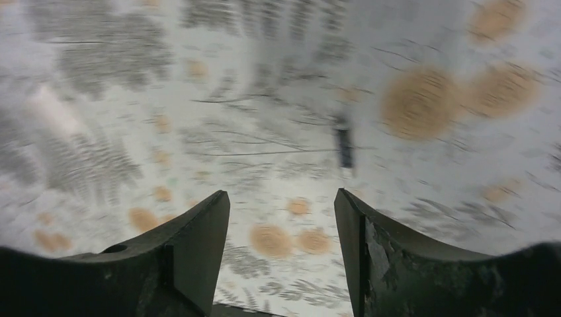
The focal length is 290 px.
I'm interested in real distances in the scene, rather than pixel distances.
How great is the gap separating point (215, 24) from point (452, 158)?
0.177 meters

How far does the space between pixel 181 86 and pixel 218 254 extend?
0.470ft

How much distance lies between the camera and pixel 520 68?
15.0cm

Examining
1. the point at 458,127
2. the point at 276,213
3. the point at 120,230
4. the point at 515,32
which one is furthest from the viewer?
the point at 120,230

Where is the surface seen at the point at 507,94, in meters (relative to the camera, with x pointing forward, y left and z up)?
(0.157, -0.125, 0.037)

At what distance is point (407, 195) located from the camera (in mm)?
204

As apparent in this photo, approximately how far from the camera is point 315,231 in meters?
0.245

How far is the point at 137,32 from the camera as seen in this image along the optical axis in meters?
0.207

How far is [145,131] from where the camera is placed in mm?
249

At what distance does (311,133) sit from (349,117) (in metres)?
0.029

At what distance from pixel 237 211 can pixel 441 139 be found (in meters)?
0.174

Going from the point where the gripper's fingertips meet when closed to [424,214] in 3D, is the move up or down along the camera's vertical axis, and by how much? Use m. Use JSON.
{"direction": "down", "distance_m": 0.020}

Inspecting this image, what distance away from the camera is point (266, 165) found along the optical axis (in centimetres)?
22.8

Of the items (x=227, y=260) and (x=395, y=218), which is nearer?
(x=395, y=218)

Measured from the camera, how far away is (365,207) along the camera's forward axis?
0.117 meters

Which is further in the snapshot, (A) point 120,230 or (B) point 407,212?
(A) point 120,230

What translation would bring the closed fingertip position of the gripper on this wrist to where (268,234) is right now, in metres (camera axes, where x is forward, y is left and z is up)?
(0.113, 0.013, -0.048)

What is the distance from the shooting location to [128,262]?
0.190ft

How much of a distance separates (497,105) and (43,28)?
13.15 inches

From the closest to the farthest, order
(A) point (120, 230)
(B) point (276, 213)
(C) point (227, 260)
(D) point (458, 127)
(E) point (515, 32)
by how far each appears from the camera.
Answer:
(E) point (515, 32), (D) point (458, 127), (B) point (276, 213), (C) point (227, 260), (A) point (120, 230)

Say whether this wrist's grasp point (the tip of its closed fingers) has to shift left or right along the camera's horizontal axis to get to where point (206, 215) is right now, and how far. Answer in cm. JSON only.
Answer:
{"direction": "left", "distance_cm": 2.8}

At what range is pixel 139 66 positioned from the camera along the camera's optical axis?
8.66 inches

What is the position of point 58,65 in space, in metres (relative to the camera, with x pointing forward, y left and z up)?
(0.244, 0.194, 0.083)

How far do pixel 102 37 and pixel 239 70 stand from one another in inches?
4.54

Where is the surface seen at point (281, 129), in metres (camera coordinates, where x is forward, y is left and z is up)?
(0.209, 0.001, 0.024)

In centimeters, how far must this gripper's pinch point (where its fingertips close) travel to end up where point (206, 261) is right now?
5.5

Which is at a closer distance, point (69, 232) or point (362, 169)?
point (362, 169)
